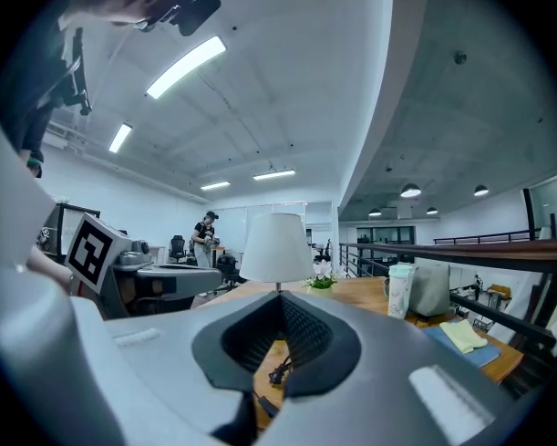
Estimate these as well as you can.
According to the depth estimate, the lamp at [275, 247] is 0.31 metres from the camera.
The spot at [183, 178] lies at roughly 4.24 metres from the camera.
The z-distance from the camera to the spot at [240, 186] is 5.19 metres.
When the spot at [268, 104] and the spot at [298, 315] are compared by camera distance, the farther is the spot at [268, 104].
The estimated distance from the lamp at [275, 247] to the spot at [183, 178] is 5.43 metres.
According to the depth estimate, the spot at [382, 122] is 0.96 metres from the camera.
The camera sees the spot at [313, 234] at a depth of 4.94 metres.
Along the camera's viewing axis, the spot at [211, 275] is 0.16 metres out.
